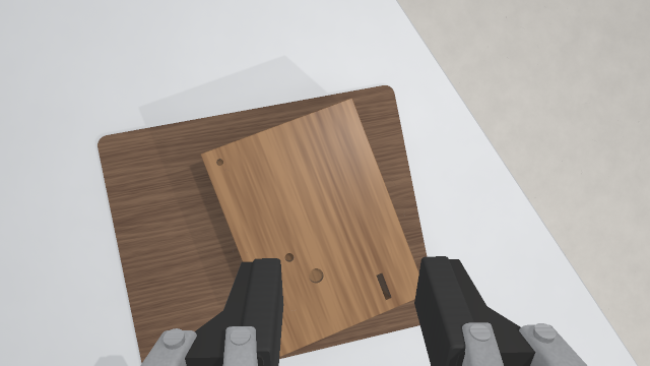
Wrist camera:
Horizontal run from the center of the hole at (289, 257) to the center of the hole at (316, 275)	2.6 cm
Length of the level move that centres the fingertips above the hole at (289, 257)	3.1 cm
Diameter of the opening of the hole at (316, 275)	1.2 cm
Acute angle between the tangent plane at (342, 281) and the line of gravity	90 deg
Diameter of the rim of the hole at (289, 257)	0.7 cm
